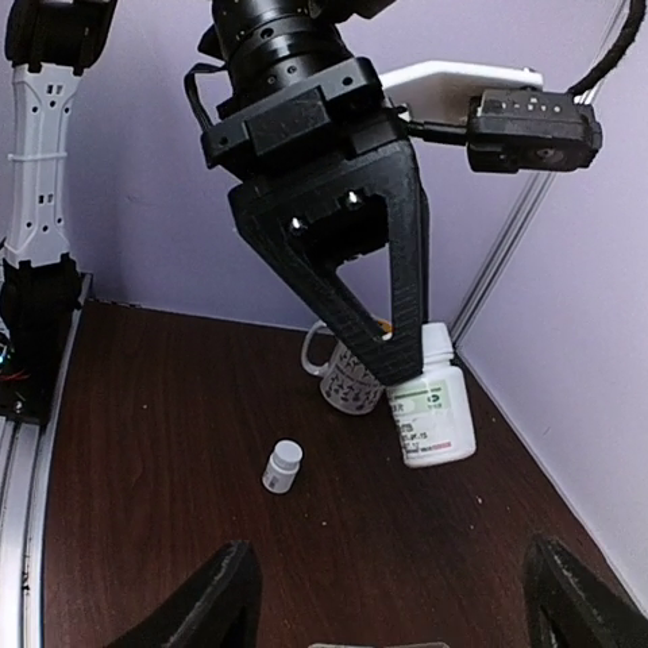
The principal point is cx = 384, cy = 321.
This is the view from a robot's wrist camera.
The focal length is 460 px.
Using the camera's axis convention (x right, y up, z backward), give the vector in cm that goes from the gripper's fingertips to the white bottle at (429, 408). -> (1.3, 2.6, -5.4)
